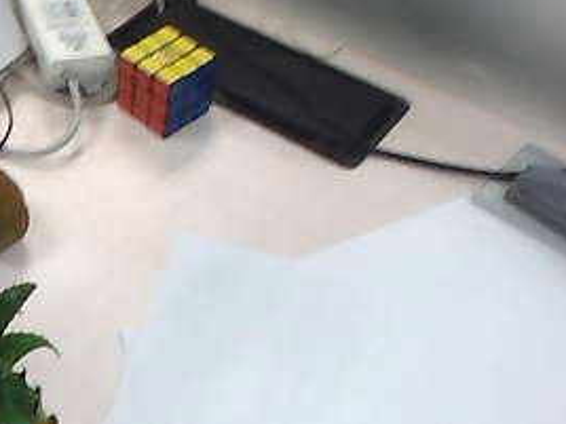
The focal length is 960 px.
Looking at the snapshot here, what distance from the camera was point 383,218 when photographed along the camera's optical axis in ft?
2.53

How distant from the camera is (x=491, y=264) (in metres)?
0.75

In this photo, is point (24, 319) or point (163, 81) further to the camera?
point (163, 81)

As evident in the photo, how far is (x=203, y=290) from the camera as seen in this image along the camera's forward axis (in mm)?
691

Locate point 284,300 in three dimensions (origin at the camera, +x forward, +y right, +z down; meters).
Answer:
(0.697, 0.001, 0.064)

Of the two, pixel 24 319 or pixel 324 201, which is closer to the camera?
pixel 24 319

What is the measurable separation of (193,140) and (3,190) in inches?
7.52

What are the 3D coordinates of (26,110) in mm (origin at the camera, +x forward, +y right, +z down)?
(796, -216, -87)

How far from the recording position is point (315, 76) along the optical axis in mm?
874

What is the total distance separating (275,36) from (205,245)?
0.28 m

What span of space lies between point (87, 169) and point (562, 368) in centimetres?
37.9

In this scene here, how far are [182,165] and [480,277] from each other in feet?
0.80

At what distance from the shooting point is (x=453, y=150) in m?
0.84

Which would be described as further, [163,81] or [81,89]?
[81,89]

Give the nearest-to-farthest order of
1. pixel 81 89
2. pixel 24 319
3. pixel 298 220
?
pixel 24 319 → pixel 298 220 → pixel 81 89

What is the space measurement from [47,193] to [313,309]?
22.5cm

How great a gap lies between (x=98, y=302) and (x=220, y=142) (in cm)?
20.1

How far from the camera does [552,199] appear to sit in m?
0.78

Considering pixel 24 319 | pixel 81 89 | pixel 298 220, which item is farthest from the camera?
pixel 81 89

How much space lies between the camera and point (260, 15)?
94.2 cm

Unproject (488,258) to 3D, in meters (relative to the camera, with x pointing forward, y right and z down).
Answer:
(0.758, 0.154, 0.036)

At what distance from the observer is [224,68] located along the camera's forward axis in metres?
0.86

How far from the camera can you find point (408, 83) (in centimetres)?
90.0
